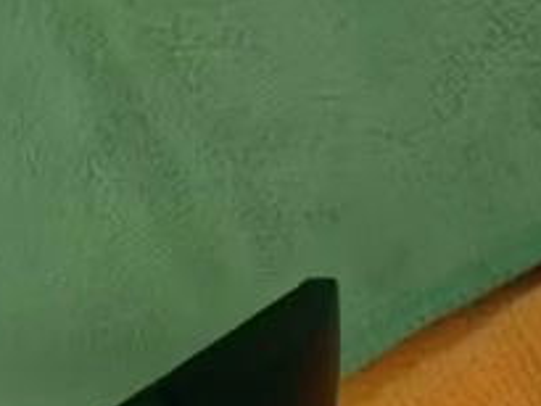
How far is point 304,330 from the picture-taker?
0.088m

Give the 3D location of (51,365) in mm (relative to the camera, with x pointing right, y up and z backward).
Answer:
(-45, -34, -195)

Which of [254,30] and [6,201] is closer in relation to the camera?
[254,30]

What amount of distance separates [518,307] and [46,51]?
11.1cm

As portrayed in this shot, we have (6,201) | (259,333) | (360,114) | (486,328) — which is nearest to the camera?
(259,333)

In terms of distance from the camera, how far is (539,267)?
15.2 centimetres

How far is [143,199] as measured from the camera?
7.19 inches

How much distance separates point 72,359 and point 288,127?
0.229 ft

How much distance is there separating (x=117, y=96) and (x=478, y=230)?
0.259 ft

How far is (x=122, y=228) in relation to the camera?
185 millimetres

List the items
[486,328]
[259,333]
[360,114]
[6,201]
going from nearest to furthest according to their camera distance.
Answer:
[259,333] → [486,328] → [360,114] → [6,201]

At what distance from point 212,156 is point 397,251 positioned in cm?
4.2

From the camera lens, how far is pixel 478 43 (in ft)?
0.500

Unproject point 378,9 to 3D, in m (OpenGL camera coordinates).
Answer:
(0.021, 0.037, -0.159)

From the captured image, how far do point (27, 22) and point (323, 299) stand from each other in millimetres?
117

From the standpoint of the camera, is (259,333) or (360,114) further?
(360,114)

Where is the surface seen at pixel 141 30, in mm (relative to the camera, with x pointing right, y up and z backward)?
(-25, 35, -179)

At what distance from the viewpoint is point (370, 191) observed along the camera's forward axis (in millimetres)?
163

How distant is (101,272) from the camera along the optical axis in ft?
0.617

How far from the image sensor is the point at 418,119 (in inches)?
6.24

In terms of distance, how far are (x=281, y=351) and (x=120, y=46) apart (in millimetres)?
113

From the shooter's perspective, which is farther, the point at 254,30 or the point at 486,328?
the point at 254,30

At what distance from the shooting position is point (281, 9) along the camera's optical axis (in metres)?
0.167
